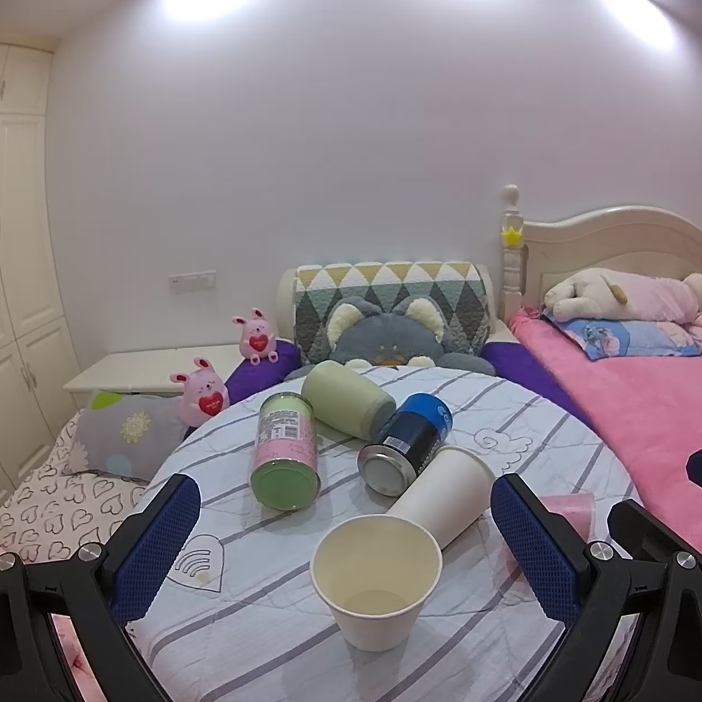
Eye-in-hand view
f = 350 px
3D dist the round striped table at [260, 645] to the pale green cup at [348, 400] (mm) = 282
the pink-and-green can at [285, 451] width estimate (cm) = 6
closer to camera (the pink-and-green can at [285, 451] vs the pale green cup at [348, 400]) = pink-and-green can
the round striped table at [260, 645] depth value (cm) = 19
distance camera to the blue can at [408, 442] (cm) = 32
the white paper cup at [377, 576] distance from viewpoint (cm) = 22
